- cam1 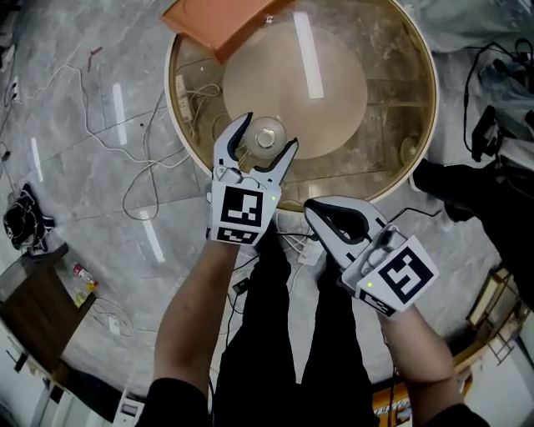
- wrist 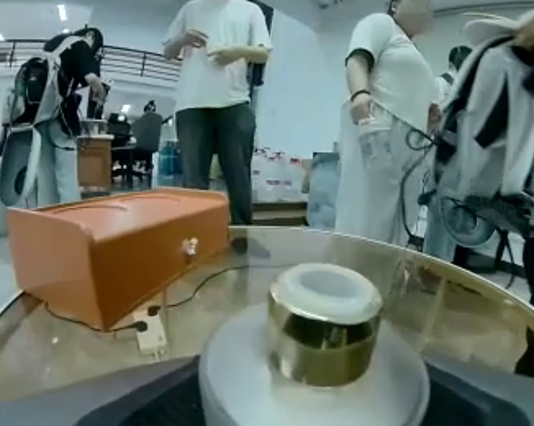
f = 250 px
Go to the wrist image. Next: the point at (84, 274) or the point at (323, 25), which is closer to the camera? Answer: The point at (84, 274).
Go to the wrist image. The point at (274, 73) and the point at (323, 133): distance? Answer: Roughly 1.58 m.
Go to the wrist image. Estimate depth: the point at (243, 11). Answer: Roughly 1.25 m.
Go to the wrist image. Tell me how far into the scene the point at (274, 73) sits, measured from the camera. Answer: Roughly 3.83 m.
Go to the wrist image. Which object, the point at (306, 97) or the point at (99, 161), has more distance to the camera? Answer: The point at (306, 97).
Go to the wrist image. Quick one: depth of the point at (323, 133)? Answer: Roughly 3.10 m.
